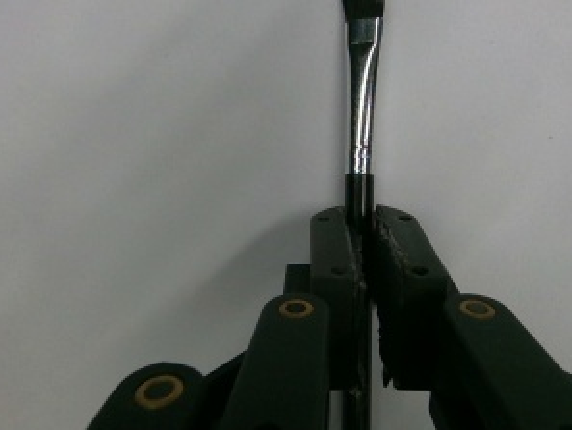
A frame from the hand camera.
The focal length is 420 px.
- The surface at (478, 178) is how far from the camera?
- The depth is 11cm.
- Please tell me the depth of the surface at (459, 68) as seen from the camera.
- Maybe 11cm.
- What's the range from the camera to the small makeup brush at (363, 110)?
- Looks like 11cm.
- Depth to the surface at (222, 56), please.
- Maybe 12cm.
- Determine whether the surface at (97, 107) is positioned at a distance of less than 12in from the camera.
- Yes
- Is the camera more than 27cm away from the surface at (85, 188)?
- No
